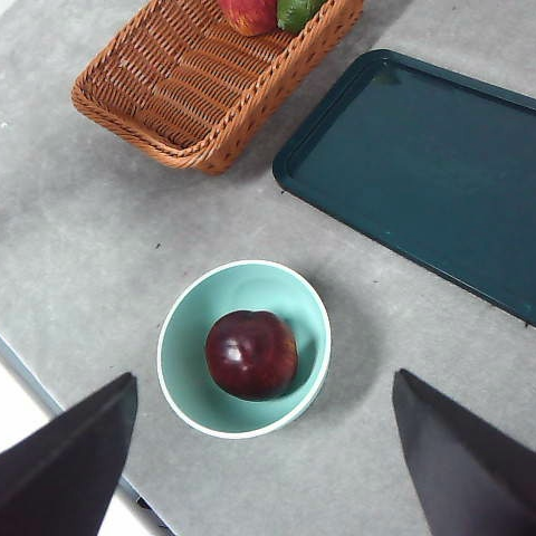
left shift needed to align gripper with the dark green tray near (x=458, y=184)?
no

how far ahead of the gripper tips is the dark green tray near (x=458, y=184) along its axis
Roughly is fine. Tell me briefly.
Around 28 cm forward.

